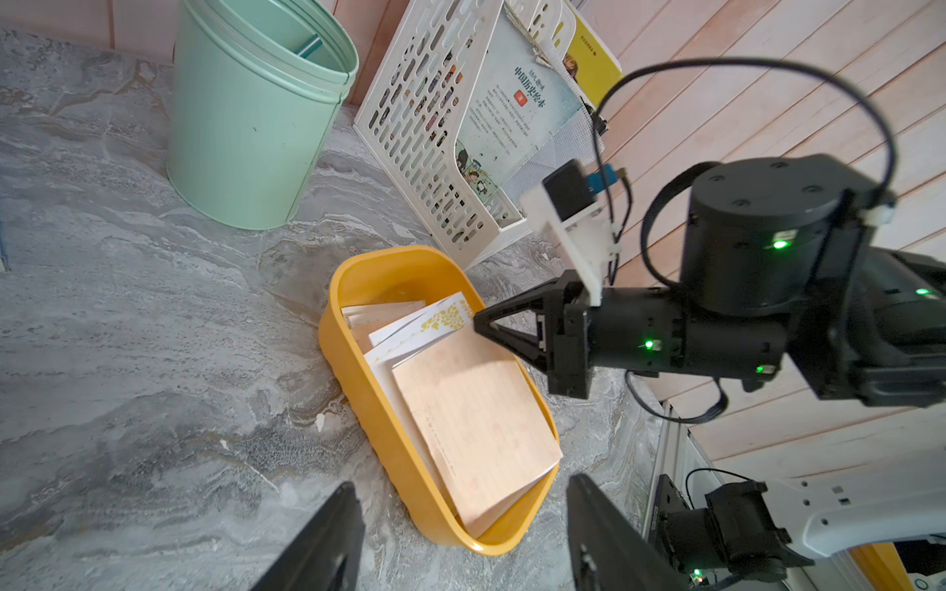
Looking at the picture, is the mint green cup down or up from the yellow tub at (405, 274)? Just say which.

up

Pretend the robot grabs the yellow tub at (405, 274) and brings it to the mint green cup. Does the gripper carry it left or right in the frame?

left

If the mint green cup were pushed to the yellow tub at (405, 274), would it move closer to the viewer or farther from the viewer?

farther

